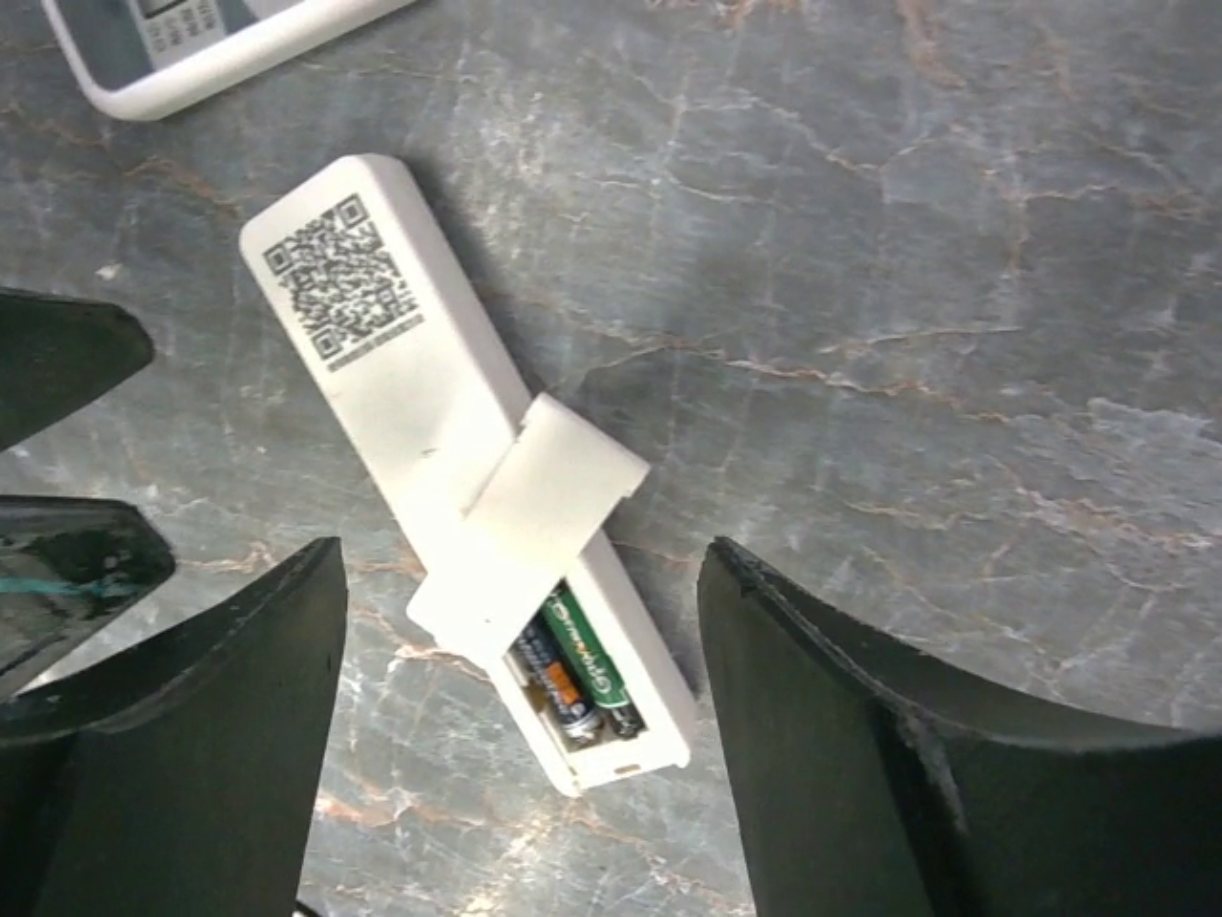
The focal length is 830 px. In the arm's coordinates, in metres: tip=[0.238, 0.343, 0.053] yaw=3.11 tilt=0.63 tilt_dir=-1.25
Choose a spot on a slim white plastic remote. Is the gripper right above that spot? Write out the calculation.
Slim white plastic remote: pixel (503, 491)
Going straight down, the gripper lands at: (549, 510)
Offset right in the image ≈ -0.010 m
Offset up in the image ≈ 0.004 m
Image right, in the arm's axes = (cos(yaw), sin(yaw)) = (cos(3.11), sin(3.11)) = (-1.000, 0.032)
Image up, in the arm's axes = (-sin(yaw), cos(yaw)) = (-0.032, -1.000)
Move = offset right · image right + offset up · image up = -0.010 · (-1.000, 0.032) + 0.004 · (-0.032, -1.000) = (0.010, -0.004) m
New position = tip + move = (0.238, 0.343) + (0.010, -0.004) = (0.248, 0.339) m
Distance to move = √(0.010² + (-0.004)²) = 0.011 m
Lined up (within 0.02 m)? 0.011 < 0.02, so yes
